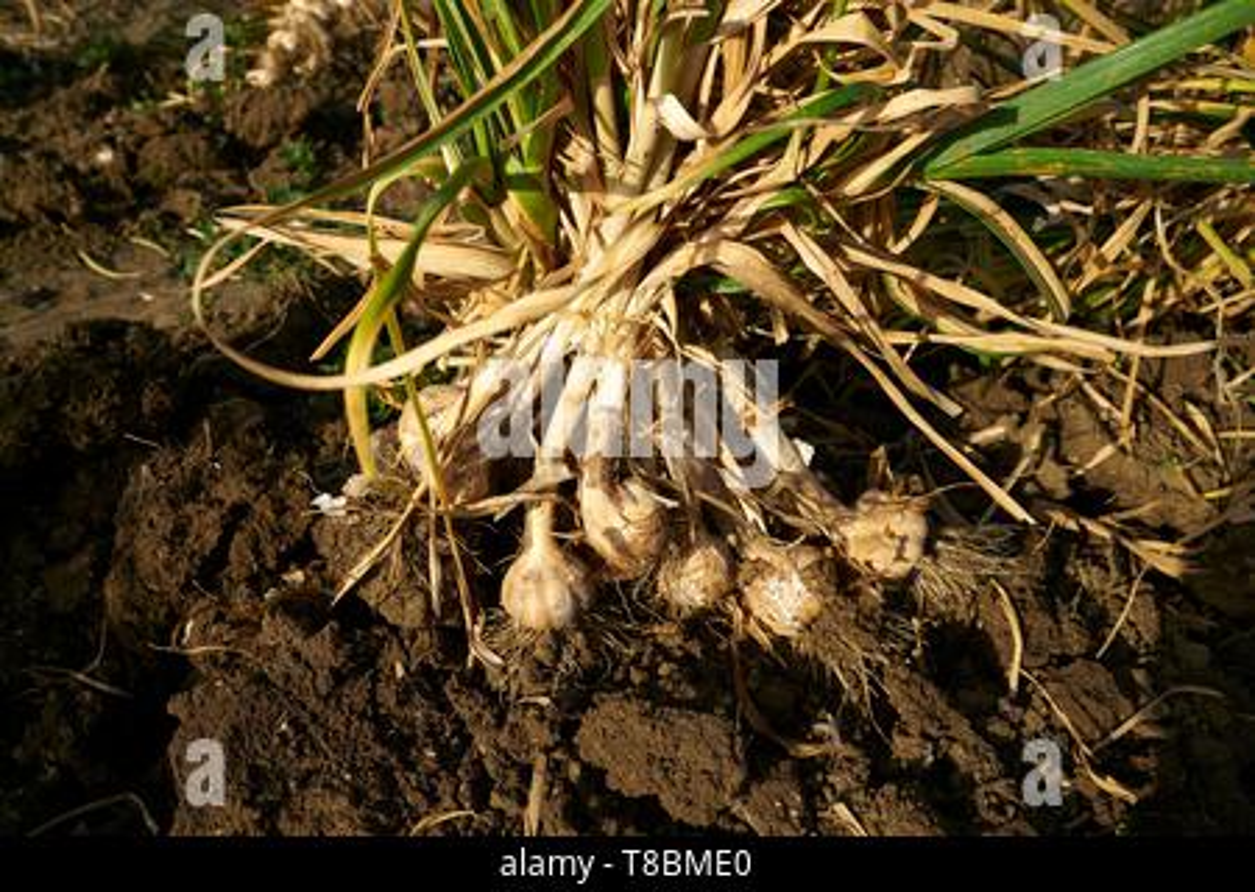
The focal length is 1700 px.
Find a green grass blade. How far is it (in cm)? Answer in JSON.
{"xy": [386, 310], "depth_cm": 78.1}
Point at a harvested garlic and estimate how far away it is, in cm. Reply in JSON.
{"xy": [545, 578], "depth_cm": 90.6}
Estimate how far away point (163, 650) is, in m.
0.93
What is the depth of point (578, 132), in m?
0.88
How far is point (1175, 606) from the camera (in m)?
1.02
